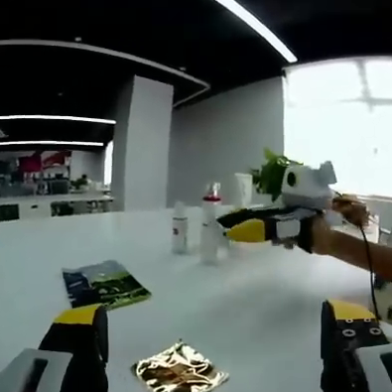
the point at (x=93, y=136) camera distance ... 469.9 cm
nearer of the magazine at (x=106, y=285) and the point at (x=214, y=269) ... The magazine at (x=106, y=285)
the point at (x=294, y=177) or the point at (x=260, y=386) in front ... The point at (x=260, y=386)
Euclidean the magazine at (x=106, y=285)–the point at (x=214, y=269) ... 20.4 cm
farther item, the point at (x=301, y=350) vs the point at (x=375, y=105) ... The point at (x=375, y=105)
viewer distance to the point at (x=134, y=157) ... 278.6 cm
